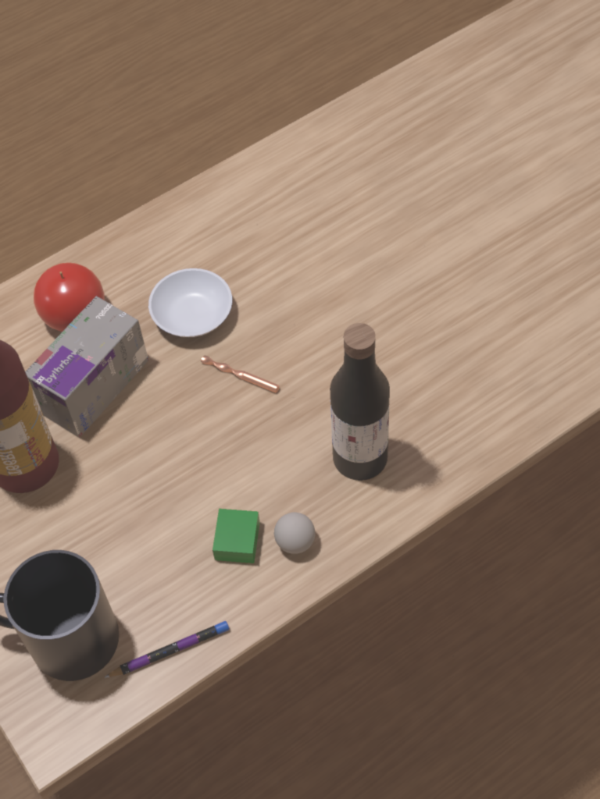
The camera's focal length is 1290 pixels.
am i right that the bowl at column 190, row 302 is further from camera than the ball at column 294, row 533
Reply YES or NO.

YES

Is the surface at column 76, row 353 less than 0.7 meters out from the lens? Reply YES or NO.

NO

What distance is there between the surface at column 76, row 353 and the bowl at column 190, row 302? In meters, please.

0.18 meters

Along the viewing direction, how far away is the bottle at column 359, row 408? In meters, please.

1.27 meters

How far from the ball at column 294, row 533 is the bottle at column 359, row 408? In meters, please.

0.15 meters

Please report the distance between the lens and the surface at column 361, row 388. In meters, please.

1.25 meters

What's the depth of the surface at column 217, row 579 in this frame? In meters, please.

1.34 meters

Estimate how far from the lens the surface at column 86, row 404 is. In meters, please.

1.41 meters

